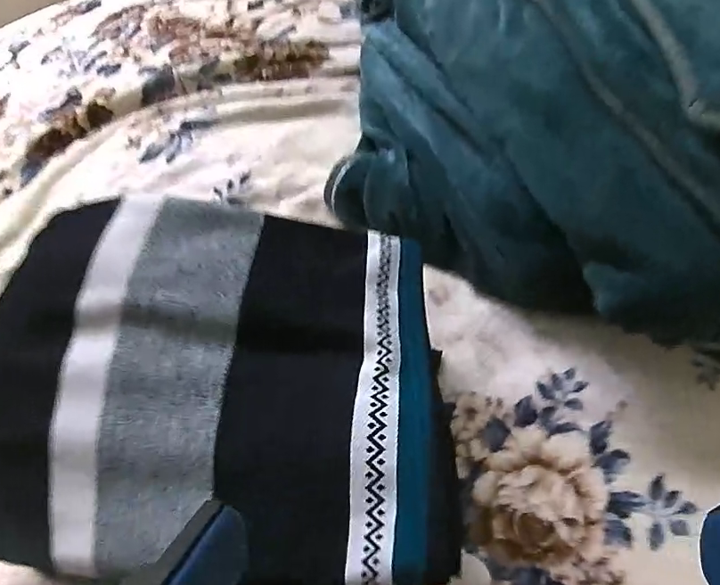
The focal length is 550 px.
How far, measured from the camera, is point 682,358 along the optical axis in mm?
405

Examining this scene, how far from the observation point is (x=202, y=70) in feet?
2.183

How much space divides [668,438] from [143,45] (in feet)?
2.782

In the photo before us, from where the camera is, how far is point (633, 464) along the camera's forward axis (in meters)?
0.361

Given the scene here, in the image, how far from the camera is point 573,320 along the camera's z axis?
438mm

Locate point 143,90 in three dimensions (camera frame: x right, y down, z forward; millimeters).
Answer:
(-303, -272, 657)

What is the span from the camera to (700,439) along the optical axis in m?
0.360

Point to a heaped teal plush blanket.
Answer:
(653, 99)

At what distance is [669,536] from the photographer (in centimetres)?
32.4

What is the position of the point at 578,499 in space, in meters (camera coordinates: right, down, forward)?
(0.159, 0.154, 0.355)

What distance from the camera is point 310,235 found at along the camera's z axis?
1.395 ft

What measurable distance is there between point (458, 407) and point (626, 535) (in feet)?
0.544

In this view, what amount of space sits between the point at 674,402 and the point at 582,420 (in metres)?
0.085

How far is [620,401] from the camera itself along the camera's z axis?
392 mm
